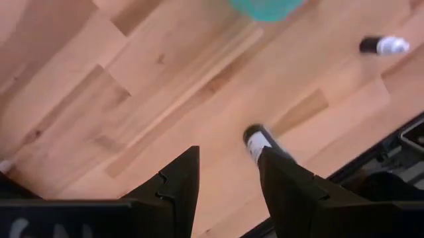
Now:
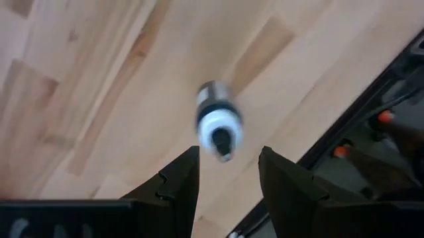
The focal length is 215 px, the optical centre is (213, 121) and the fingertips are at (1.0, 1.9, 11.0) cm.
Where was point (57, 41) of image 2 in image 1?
[146, 60]
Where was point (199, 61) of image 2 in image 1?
[255, 107]
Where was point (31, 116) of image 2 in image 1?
[92, 115]
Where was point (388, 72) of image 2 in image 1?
[378, 146]
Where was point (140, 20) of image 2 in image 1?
[223, 63]
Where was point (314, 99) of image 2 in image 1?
[326, 154]
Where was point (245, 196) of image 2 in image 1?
[253, 216]
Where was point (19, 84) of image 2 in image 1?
[93, 86]
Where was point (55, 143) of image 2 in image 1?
[102, 145]
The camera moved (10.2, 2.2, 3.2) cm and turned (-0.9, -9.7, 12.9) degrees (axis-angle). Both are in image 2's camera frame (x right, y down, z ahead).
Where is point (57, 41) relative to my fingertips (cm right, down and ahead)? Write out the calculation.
Same point in image 1: (146, 60)
Lens distortion: small
Without the rotation = (146, 60) rotated by (0.9, 9.7, -12.9) degrees = (172, 71)
Shift in x = 172 - 57 = 115 px
Pixels from centre = 172 - 213 = -41 px
Depth = (focal length · move right - pixels from centre · move ahead) / shift = (215 · 10.2 - (-41) · 3.2) / 115 = (2193 - (-131.2)) / 115 = 2324.2 / 115 = 20.2 cm
Right of the camera ≈ -14.8 cm
Down from the camera ≈ -7.6 cm
From the fingertips = (right, down, depth) - fingertips = (-14.8, -7.6, 20.2) - (1.0, 1.9, 11.0) = (-15.8, -9.5, 9.2) cm
Would the fingertips close on that exact spot? no
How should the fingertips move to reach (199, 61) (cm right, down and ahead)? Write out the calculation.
Same point in image 1: (255, 107)
Lens distortion: small
Without the rotation = (255, 107) rotated by (0.9, 9.7, -12.9) degrees = (289, 89)
Shift in x = 289 - 199 = 90 px
Pixels from centre = 289 - 213 = 76 px
Depth = (focal length · move right - pixels from centre · move ahead) / shift = (215 · 10.2 - 76 · 3.2) / 90 = (2193 - 243.2) / 90 = 1949.8 / 90 = 21.7 cm
Right of the camera = (x - centre x) · depth / focal length = (199 - 213) · 21.7 / 215 = -1.4 cm
Down from the camera = (y - centre y) · depth / focal length = (61 - 121) · 21.7 / 215 = -6.1 cm
From the fingertips = (right, down, depth) - fingertips = (-1.4, -6.1, 21.7) - (1.0, 1.9, 11.0) = (-2.4, -8.0, 10.7) cm
Would the fingertips close on that exact spot? no
